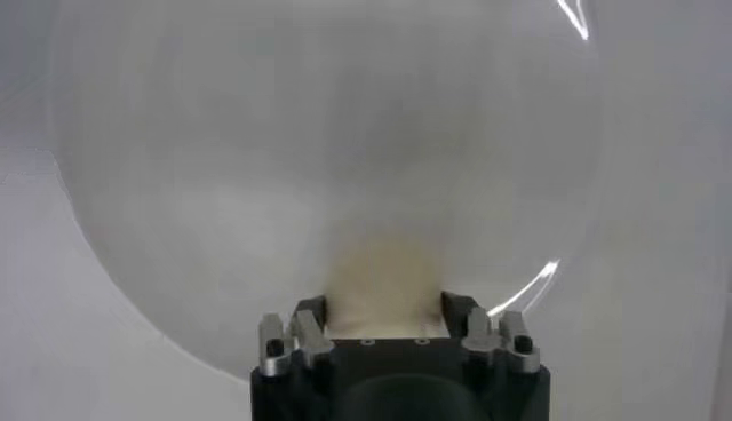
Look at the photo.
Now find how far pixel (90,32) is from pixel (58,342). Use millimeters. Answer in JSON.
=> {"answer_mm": 169}
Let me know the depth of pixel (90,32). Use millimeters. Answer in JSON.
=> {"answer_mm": 183}
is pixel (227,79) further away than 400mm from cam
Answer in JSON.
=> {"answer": false}
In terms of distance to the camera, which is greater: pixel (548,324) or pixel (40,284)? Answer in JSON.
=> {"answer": "pixel (548,324)"}
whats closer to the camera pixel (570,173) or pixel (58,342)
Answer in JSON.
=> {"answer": "pixel (58,342)"}
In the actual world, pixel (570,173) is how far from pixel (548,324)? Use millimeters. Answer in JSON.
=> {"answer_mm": 112}
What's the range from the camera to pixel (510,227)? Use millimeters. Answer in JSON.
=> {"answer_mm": 257}
